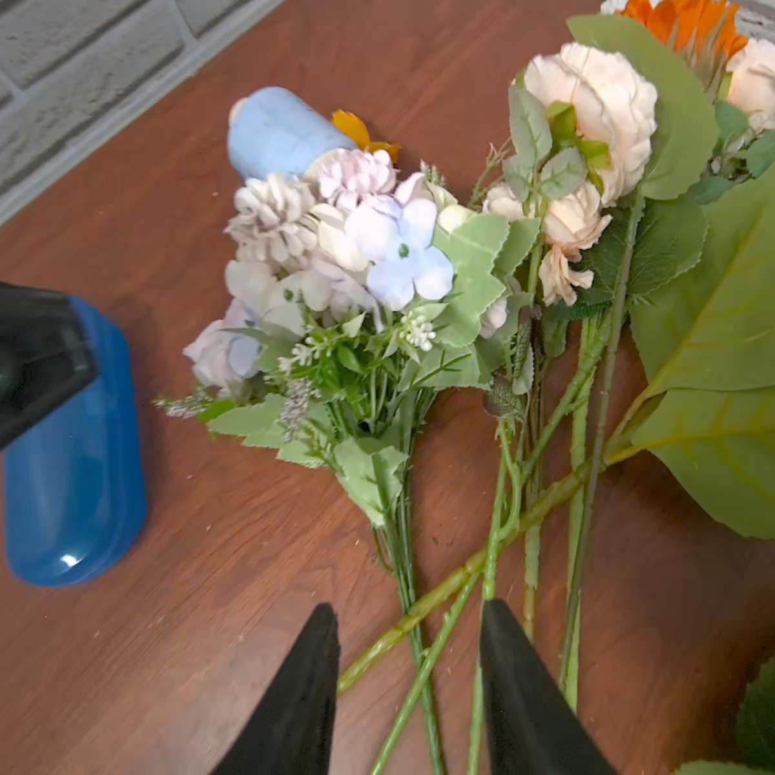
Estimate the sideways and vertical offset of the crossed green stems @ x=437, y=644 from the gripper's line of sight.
Right by 16 mm, down by 114 mm

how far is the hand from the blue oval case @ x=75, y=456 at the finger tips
221 mm

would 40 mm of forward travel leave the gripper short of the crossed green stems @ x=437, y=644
Yep

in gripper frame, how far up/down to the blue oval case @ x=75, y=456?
Down by 51 mm

